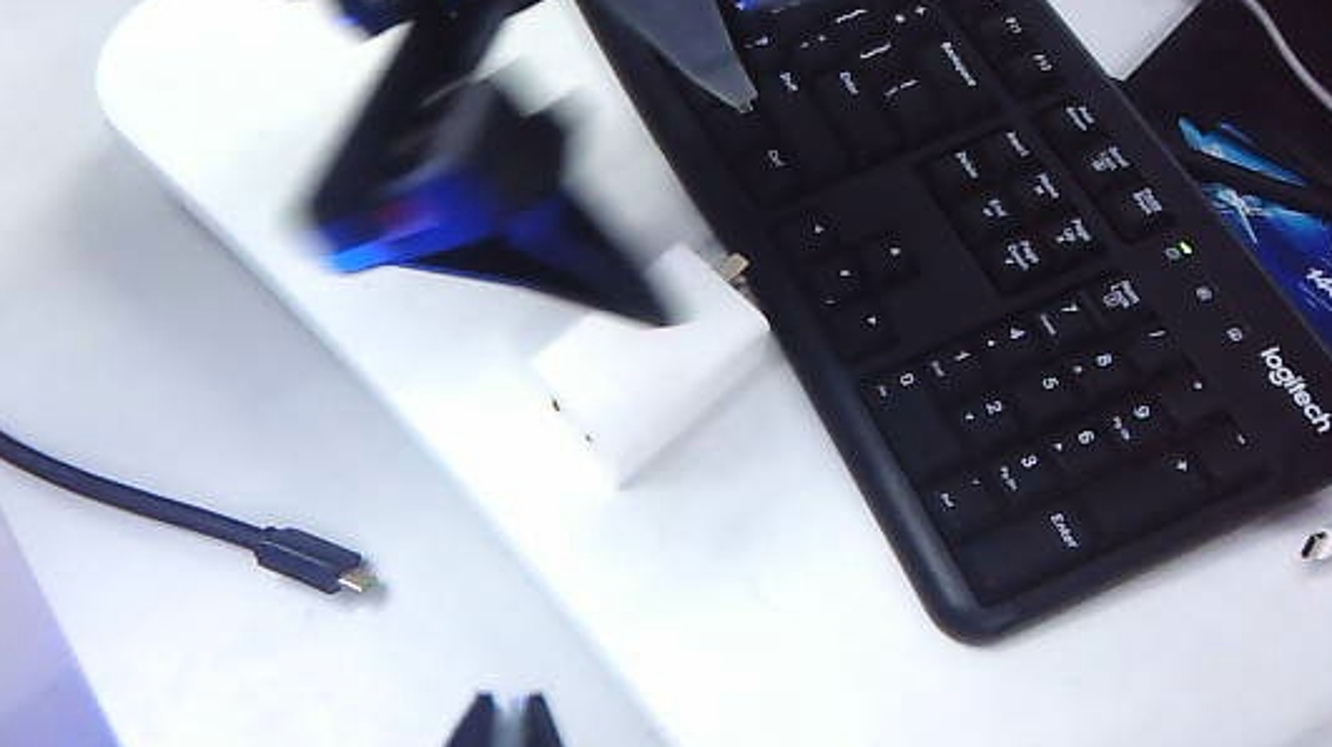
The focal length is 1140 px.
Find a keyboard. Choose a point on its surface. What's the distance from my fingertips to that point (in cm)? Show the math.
Where the fingertips would meet: at (507, 711), depth ≈ 9.6 cm
Keyboard: at (1064, 384), depth ≈ 35.6 cm
Forward = object depth - fingertip depth = 35.6 - 9.6 = 26.0 cm
Right of the fingertips ≈ 14.9 cm
Down from the fingertips ≈ 0.0 cm
Total distance = √(forward² + right² + down²) = √(26.0² + 14.9² + 0.0²) = 30.0 cm
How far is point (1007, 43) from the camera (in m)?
0.417
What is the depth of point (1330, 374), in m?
0.352
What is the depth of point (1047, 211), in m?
0.383
